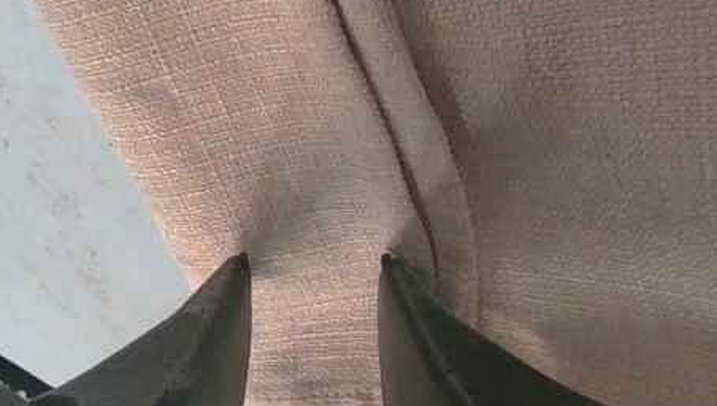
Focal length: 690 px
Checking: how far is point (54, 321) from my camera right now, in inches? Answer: 10.9in
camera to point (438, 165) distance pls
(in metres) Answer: 0.126m
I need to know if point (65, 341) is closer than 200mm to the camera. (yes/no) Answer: no
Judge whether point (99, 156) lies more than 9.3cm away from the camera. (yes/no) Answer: yes
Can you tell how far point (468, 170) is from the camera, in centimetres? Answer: 12.8cm
